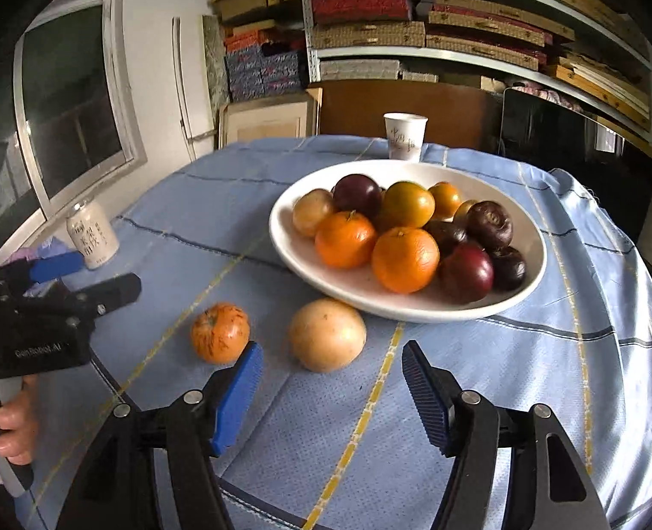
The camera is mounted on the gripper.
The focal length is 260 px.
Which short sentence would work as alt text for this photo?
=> Black gripper jaws reach toward a white dish of assorted fruit on a table draped in blue cloth.
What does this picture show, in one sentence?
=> It shows a table with a blue cloth, a white dish full of round orange and dark purple items, two more round items on the cloth, and black gripper parts in the foreground.
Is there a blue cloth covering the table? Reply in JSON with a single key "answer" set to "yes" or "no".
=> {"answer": "yes"}
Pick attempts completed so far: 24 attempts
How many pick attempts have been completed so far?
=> So far, 24 attempts have been completed.
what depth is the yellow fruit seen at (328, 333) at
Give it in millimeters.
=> 140
